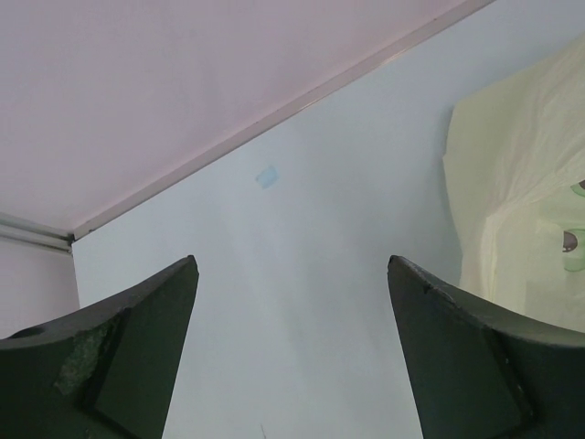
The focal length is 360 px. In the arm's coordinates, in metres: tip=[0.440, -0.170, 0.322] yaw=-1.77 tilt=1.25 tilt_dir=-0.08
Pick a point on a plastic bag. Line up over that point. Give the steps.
Plastic bag: at (523, 276)
Where the gripper would land: (377, 313)
Error right in the picture ~ 0.160 m
Error up in the picture ~ 0.032 m
Picture right, in the arm's axes = (cos(yaw), sin(yaw)) = (cos(-1.77), sin(-1.77)) = (-0.198, -0.980)
Picture up, in the arm's axes = (-sin(yaw), cos(yaw)) = (0.980, -0.198)
Move = error right * picture right + error up * picture up = 0.160 * (-0.198, -0.980) + 0.032 * (0.980, -0.198) = (0.000, -0.163) m
New position = tip + move = (0.440, -0.170) + (0.000, -0.163) = (0.440, -0.333) m
Length of the move = sqrt(0.000**2 + (-0.163)**2) = 0.163 m
Lined up before the move (within 0.02 m)? 0.163 >= 0.02, so no
